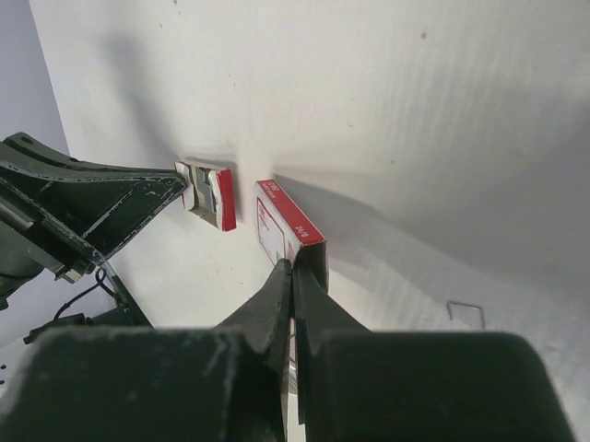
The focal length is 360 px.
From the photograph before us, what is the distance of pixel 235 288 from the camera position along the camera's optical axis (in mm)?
268

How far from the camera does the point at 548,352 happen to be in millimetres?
109

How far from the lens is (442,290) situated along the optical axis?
0.431 feet

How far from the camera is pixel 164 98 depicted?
0.266 metres

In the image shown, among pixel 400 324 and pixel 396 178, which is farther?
pixel 400 324

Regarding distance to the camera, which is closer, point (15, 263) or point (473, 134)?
point (473, 134)

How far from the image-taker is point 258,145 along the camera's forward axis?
19.2 cm

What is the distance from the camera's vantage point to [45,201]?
0.773 feet

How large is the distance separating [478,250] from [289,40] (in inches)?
4.44

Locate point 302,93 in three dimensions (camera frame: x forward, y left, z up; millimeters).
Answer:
(156, -3, 57)

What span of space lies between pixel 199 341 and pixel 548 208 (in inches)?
4.02

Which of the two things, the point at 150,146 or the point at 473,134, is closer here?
the point at 473,134

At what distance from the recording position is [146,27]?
0.255m

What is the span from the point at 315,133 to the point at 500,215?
0.267 feet

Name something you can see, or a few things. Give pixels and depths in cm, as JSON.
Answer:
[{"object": "sleeve", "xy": [288, 228], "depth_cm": 14.3}]

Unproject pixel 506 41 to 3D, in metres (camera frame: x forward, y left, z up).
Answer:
(0.093, -0.055, 0.048)

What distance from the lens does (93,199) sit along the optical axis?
247 mm

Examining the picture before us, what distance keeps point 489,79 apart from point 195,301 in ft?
1.029
